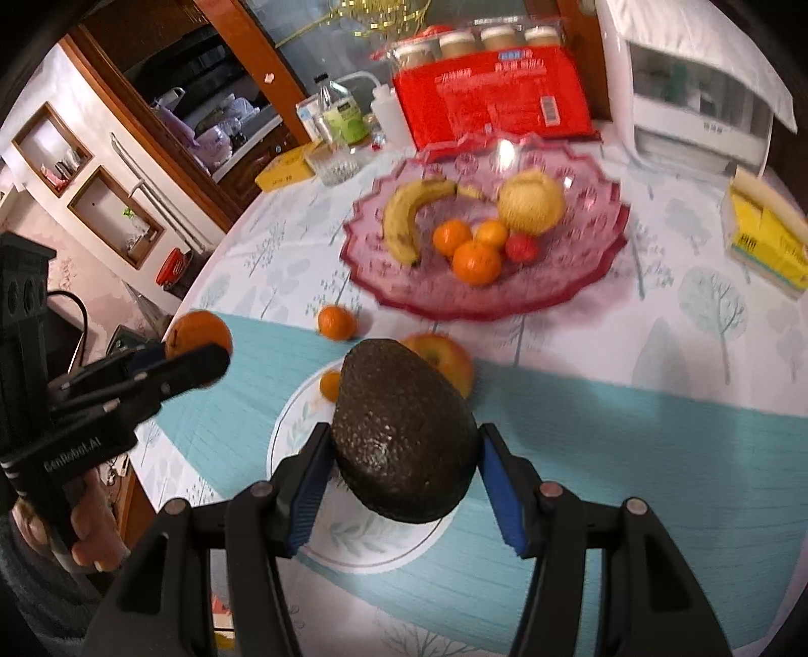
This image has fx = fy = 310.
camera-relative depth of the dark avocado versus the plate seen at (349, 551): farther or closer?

Closer

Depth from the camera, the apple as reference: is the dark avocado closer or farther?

Closer

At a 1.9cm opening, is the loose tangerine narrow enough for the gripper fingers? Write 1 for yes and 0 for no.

0

